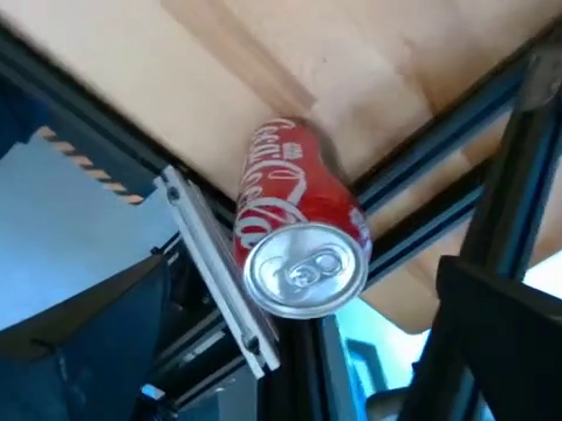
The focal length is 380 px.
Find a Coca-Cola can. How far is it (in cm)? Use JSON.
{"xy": [302, 240], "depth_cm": 16.3}
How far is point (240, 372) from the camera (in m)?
0.389
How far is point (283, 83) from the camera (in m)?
0.248
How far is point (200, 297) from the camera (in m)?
0.365
